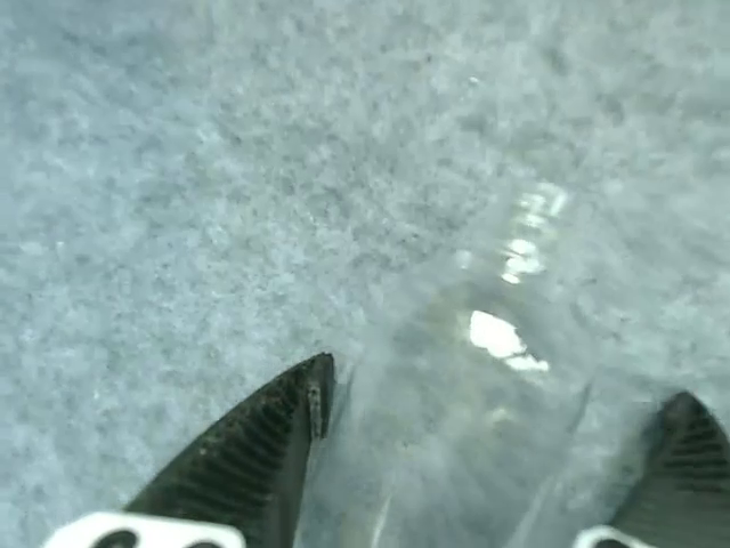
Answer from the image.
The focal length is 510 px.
Question: How far away does the point at (561,515) sit from the point where this was shot? No need to be exact. Answer in a sentence.
Answer: The estimated depth of the point at (561,515) from the camera is 0.11 meters.

Question: what depth is the point at (293,211) at
No need to be exact. Answer in a sentence.
Answer: In camera coordinates, the point at (293,211) has a depth of 0.12 meters.

Question: Estimate how far from the lens the point at (419,428) is. No need to be exact. Answer in a sentence.
Answer: The camera depth at the point at (419,428) is 0.11 meters.

Question: please estimate depth for the point at (445,264)
No need to be exact. Answer in a sentence.
Answer: In camera coordinates, the point at (445,264) has a depth of 0.11 meters.

Question: How far is the point at (561,515) located from the point at (293,211)? No need to be exact. Answer in a sentence.
Answer: The point at (561,515) and the point at (293,211) sit about 0.09 meters from each other.

Question: How much is the distance from the point at (64,238) to the point at (445,264)? No need to be exact. Answer in a sentence.
Answer: The distance separating the point at (64,238) and the point at (445,264) is roughly 0.10 meters.

Question: camera to the point at (64,238) distance pls
No need to be exact. Answer in a sentence.
Answer: The camera depth at the point at (64,238) is 0.13 meters.

Question: quick q: the point at (258,85) under 0.19 meters from the cam?
Answer: yes

